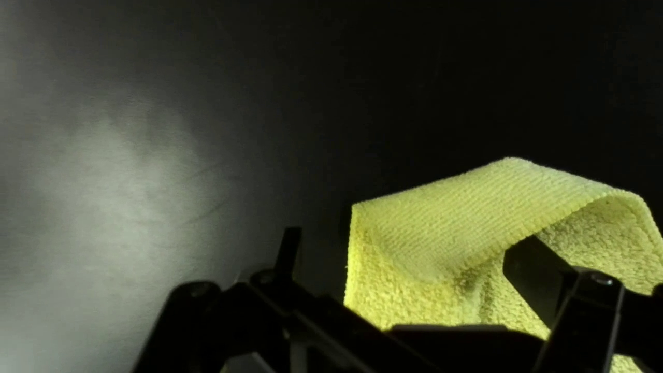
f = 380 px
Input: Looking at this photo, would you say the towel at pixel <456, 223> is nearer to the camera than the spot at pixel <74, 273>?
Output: yep
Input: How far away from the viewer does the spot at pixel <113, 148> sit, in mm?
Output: It's roughly 193 mm from the lens.
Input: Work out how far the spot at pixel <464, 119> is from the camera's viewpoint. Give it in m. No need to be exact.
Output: It's roughly 0.17 m from the lens.
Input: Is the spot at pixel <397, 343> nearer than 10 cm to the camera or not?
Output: yep
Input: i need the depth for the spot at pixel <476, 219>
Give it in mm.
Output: It's roughly 154 mm from the lens.
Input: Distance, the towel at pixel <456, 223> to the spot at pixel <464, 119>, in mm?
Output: I get 47 mm.
